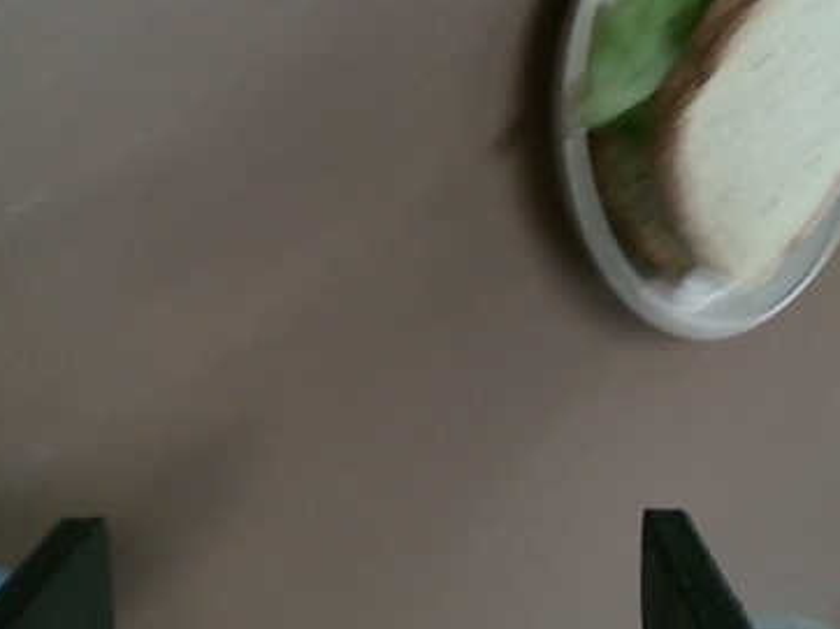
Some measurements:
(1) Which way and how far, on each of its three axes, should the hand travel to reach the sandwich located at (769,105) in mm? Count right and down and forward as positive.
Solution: (140, -80, 197)
